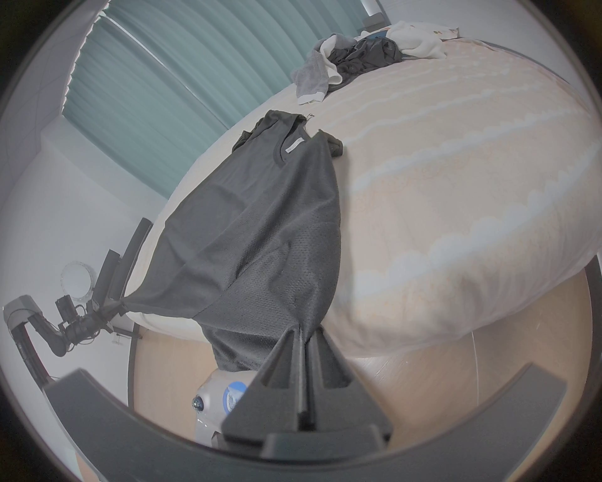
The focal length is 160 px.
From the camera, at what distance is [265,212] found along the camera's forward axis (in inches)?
6.02

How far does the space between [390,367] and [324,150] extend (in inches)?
20.19

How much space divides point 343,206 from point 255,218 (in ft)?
0.291

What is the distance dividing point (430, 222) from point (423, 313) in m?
0.054

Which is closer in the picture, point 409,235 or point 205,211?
point 409,235

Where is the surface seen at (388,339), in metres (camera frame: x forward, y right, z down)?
(0.092, 0.060, 0.067)

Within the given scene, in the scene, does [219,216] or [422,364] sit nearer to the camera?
[219,216]

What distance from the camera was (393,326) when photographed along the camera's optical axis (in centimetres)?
8.7

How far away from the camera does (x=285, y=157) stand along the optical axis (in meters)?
0.213

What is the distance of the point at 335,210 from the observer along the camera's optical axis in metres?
0.115

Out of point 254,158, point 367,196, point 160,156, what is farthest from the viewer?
point 160,156

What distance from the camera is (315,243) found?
0.105 meters

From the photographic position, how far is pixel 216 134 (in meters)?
1.436

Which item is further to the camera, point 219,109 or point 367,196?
point 219,109

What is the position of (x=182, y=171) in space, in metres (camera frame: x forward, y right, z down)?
(1.734, -1.537, -0.902)

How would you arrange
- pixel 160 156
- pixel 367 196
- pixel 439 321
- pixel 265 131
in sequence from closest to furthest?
pixel 439 321
pixel 367 196
pixel 265 131
pixel 160 156

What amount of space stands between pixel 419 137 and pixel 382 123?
5.7cm

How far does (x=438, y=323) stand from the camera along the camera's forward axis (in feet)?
0.249

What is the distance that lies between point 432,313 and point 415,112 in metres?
0.204

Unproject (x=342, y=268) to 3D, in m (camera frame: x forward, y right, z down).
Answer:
(0.102, 0.027, 0.018)

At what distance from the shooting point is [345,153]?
15.3 cm

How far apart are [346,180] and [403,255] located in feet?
0.261

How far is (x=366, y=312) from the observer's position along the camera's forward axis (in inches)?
3.59
